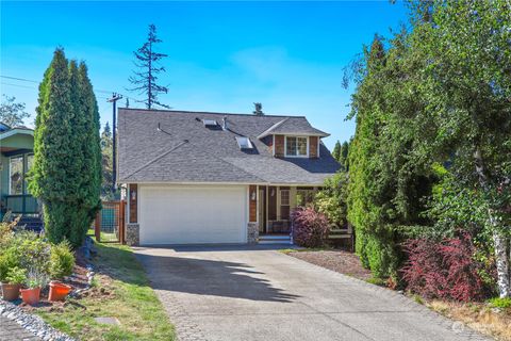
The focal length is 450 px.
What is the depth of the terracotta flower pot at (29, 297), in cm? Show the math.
Edges: (20, 295), (40, 295)
Actual size ≈ 32.6 cm
Size in the image = 40 − 20 = 20 px
Depth = focal length × actual size / size in the image = 450 × 32.6 / 20 = 733.5 cm
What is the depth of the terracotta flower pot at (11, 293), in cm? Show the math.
Edges: (0, 288), (20, 288)
Actual size ≈ 34.0 cm
Size in the image = 20 − 0 = 20 px
Depth = focal length × actual size / size in the image = 450 × 34.0 / 20 = 765.0 cm
